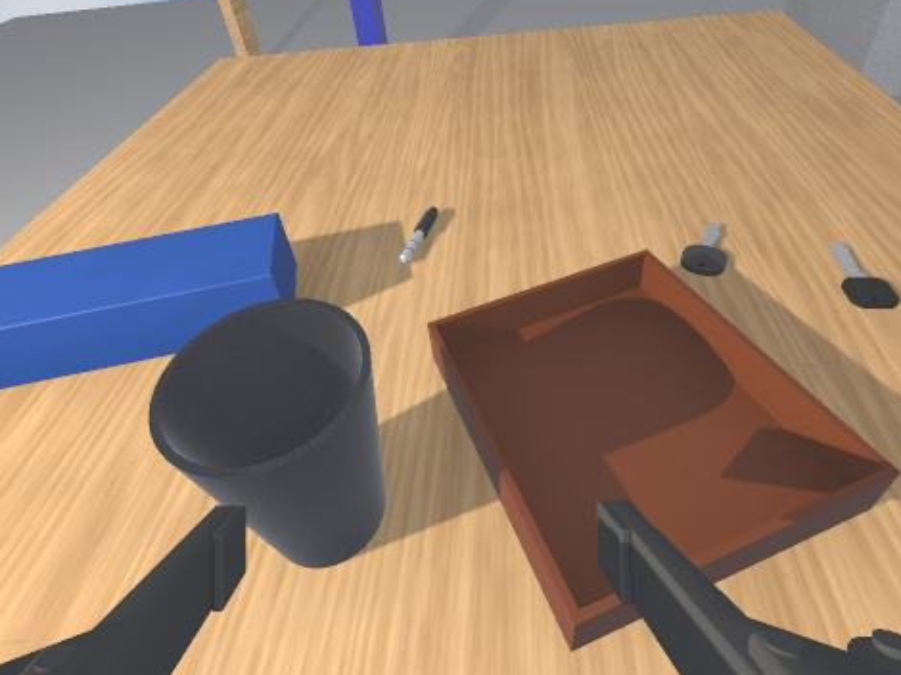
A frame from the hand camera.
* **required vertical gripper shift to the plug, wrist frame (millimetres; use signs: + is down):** -90
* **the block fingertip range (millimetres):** 235
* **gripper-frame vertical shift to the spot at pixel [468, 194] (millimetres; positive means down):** -123
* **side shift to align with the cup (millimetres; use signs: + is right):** -61
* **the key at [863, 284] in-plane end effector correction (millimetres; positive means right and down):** [234, -57]
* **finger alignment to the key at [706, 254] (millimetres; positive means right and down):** [168, -74]
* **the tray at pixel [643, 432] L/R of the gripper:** right
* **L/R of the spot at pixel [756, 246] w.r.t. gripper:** right
